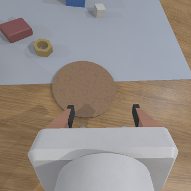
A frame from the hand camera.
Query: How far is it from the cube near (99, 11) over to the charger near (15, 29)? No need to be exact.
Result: around 161 mm
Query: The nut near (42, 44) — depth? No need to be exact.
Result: around 254 mm
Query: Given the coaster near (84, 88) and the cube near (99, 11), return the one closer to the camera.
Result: the coaster
